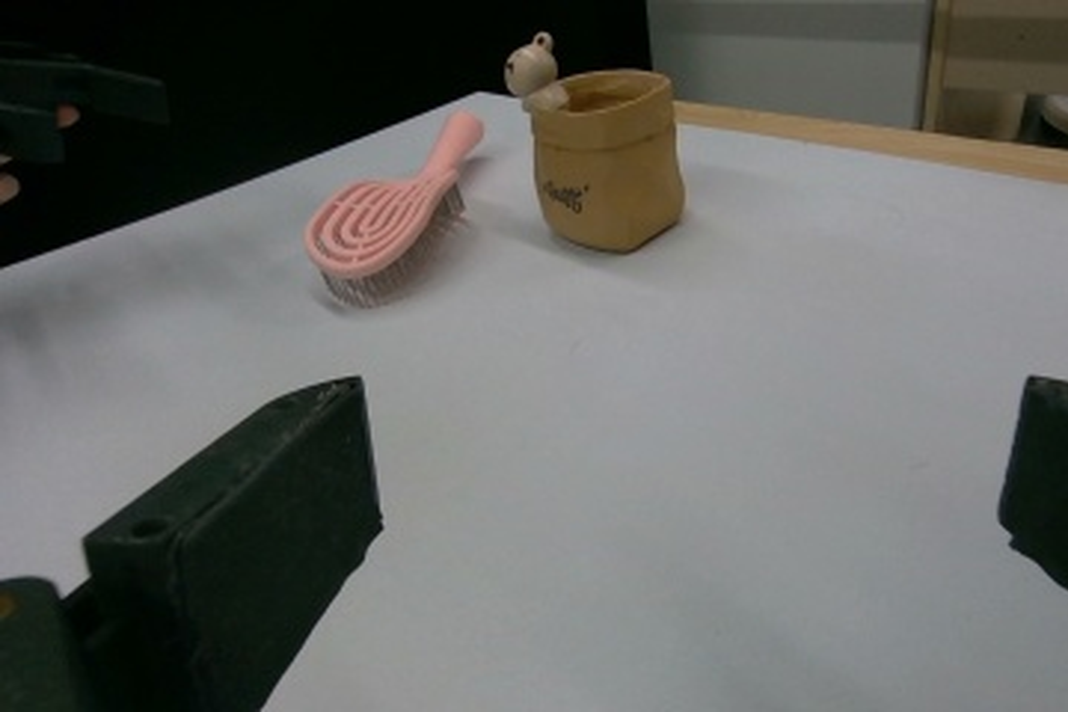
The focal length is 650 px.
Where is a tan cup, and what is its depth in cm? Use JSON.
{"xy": [603, 140], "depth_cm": 31.2}
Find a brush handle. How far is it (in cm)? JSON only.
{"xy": [464, 129], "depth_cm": 48.3}
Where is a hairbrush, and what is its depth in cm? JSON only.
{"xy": [372, 226], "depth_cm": 35.4}
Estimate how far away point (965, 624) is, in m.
0.163
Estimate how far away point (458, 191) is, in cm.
42.9
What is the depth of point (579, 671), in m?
0.170
